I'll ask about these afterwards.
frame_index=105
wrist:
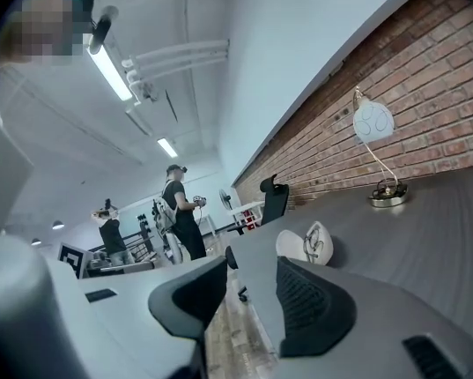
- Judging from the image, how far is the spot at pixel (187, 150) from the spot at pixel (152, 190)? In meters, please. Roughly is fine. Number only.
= 2.0
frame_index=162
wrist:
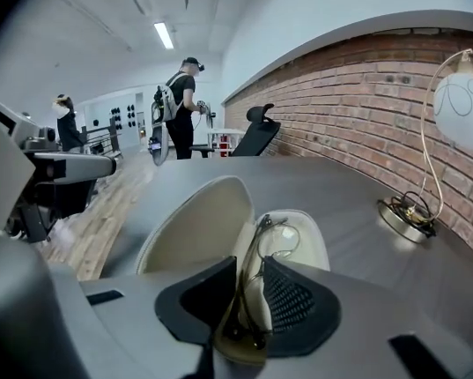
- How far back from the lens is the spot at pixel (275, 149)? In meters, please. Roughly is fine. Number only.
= 1.3
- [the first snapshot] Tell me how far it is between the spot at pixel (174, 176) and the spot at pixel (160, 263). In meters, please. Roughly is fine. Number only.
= 3.0
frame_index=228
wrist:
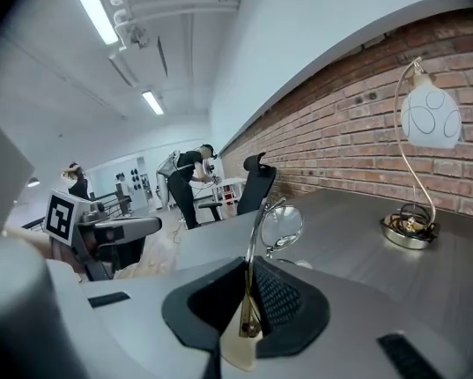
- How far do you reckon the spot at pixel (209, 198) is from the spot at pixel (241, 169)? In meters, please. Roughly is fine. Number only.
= 2.5
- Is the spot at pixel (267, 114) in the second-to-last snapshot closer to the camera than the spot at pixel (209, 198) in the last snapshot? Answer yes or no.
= Yes.
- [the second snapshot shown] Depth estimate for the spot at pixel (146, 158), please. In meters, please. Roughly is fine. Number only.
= 3.4
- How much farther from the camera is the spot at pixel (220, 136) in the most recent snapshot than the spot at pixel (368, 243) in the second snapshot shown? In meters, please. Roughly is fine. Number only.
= 3.0
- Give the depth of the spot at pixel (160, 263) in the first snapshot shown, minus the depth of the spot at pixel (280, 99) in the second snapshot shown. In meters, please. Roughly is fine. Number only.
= 2.2
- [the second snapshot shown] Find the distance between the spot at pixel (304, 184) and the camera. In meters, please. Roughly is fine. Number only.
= 0.3
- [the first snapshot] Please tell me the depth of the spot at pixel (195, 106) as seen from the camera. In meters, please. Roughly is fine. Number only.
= 2.8
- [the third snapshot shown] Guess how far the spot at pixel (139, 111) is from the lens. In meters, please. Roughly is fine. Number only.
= 3.6
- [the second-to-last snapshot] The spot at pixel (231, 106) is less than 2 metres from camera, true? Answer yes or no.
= No.
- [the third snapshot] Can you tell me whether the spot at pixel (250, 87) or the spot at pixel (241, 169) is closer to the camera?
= spot at pixel (250, 87)
